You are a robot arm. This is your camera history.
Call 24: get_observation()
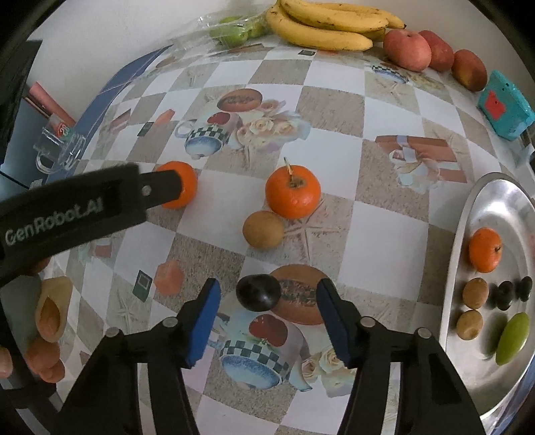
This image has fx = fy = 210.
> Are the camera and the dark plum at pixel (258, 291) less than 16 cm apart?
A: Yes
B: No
A: Yes
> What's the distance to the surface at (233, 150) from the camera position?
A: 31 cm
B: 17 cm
B: 17 cm
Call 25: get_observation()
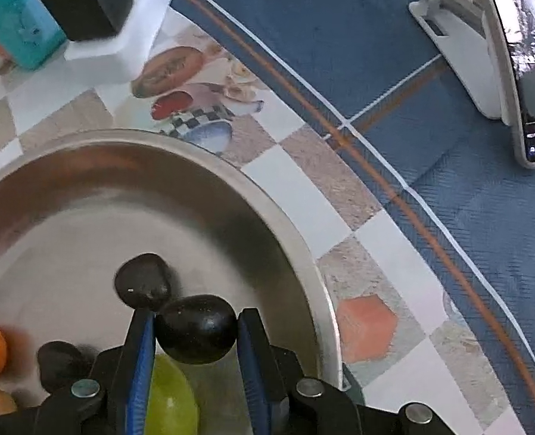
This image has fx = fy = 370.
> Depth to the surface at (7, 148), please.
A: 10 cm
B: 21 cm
B: 21 cm
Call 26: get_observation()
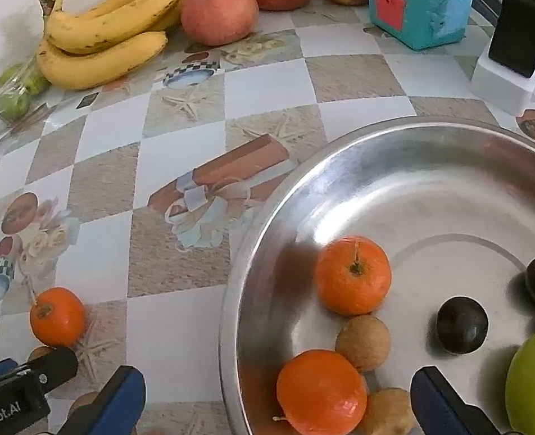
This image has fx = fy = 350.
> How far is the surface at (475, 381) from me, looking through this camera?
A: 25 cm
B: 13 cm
B: 13 cm
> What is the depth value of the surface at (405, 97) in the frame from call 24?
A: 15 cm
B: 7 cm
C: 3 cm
A: 15 cm
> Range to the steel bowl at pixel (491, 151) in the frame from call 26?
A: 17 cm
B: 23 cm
A: 17 cm
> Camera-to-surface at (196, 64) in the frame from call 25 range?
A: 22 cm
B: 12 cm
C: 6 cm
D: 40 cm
A: 22 cm
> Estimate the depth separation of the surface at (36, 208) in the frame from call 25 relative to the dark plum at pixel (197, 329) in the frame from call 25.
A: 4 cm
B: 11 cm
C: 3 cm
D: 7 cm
D: 7 cm
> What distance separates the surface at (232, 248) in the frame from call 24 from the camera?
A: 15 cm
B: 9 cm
A: 15 cm
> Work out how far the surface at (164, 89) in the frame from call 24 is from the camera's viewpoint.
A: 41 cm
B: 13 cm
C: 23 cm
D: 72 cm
C: 23 cm
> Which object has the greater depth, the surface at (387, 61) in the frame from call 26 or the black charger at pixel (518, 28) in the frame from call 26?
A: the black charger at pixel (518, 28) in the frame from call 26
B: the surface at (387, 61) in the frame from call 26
B: the surface at (387, 61) in the frame from call 26
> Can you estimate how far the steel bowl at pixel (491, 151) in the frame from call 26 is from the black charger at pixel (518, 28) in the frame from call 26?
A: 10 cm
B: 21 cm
A: 10 cm
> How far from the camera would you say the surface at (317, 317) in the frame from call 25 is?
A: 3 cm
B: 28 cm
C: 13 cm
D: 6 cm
C: 13 cm
